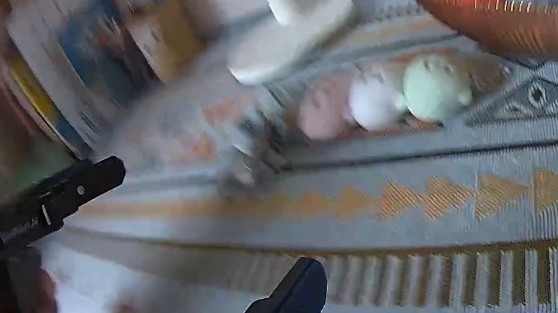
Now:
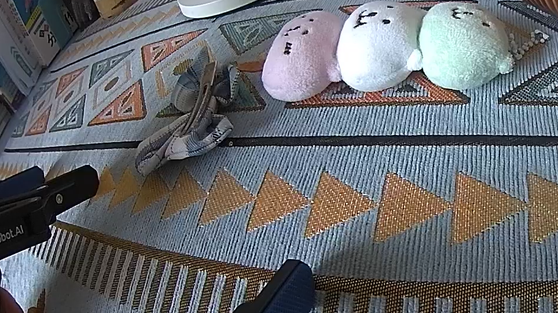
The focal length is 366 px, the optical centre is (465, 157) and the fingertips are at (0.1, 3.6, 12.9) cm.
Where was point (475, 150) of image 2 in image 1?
[444, 160]
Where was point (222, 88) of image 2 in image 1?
[274, 134]
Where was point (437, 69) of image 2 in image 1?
[418, 108]
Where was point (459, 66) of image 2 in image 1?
[432, 104]
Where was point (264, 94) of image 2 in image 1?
[304, 136]
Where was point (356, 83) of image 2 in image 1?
[364, 123]
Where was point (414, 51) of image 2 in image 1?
[400, 97]
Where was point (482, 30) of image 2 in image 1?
[445, 75]
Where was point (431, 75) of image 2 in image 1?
[415, 112]
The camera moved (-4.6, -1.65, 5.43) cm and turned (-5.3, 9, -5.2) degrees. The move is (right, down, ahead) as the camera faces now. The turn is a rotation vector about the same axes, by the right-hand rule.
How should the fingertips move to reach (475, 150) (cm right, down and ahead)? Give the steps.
Match in image 1: (444, 160)
Lens distortion: small
Corrected for the turn = (444, 160) rotated by (5.3, -9, 5.2) degrees = (387, 121)
Disparity in x = 387 − 475 = -88 px
Pixels from centre = 387 − 465 = -78 px
Depth = (focal length × move right − pixels from centre × move ahead) / disparity = (366 × (-4.6) − (-78) × 5.43) / (-88) = (-1683.6 − (-423.54)) / (-88) = -1260.06 / (-88) = 14.3 cm
Right of the camera = (x − centre x) × depth / focal length = (475 − 465) × 14.3 / 366 = 0.4 cm
Down from the camera = (y − centre y) × depth / focal length = (150 − 157) × 14.3 / 366 = -0.3 cm
From the fingertips = (right, down, depth) − fingertips = (0.4, -0.3, 14.3) − (0.1, 3.6, 12.9) = (0.3, -3.9, 1.4) cm
Between the fingers? no
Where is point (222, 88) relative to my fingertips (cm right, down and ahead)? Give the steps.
Match in image 1: (274, 134)
Lens distortion: too large to triangulate
Depth by eye ≈ 15.4 cm
Right of the camera ≈ -12.4 cm
Down from the camera ≈ -3.5 cm
From the fingertips = (right, down, depth) − fingertips = (-12.4, -3.5, 15.4) − (0.1, 3.6, 12.9) = (-12.5, -7.1, 2.5) cm
Between the fingers? no
